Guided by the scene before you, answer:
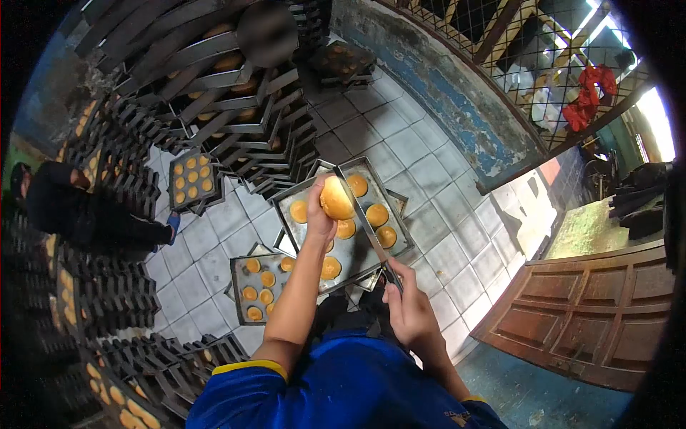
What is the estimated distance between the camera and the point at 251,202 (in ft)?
4.960

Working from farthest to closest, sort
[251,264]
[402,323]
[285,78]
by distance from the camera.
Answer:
[251,264], [285,78], [402,323]

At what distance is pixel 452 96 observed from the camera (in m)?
1.302

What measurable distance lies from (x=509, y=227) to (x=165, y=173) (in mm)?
3131

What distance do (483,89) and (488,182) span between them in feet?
2.386

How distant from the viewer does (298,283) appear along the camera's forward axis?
411 mm

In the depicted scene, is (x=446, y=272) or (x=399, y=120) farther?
(x=399, y=120)

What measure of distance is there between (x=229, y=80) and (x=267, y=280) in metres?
1.140

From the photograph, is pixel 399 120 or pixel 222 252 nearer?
pixel 222 252

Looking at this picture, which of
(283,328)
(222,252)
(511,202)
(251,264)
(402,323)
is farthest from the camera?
(511,202)

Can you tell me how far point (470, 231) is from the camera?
1490 millimetres

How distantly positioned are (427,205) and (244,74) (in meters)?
1.462

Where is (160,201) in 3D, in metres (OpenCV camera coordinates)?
(-1.552, -0.140, 1.430)

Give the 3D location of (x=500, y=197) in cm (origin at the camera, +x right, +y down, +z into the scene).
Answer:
(139.1, -17.9, 159.6)

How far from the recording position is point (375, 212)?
877mm

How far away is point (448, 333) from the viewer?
1.400 metres

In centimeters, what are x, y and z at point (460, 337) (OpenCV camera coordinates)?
(91.6, 93.2, 136.7)

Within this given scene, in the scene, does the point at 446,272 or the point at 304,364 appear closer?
the point at 304,364

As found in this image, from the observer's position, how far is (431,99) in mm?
1504

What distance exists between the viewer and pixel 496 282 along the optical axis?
1.449 m

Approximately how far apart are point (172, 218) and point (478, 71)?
242.8cm

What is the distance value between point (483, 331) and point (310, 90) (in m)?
2.443

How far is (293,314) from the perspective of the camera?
39.0cm
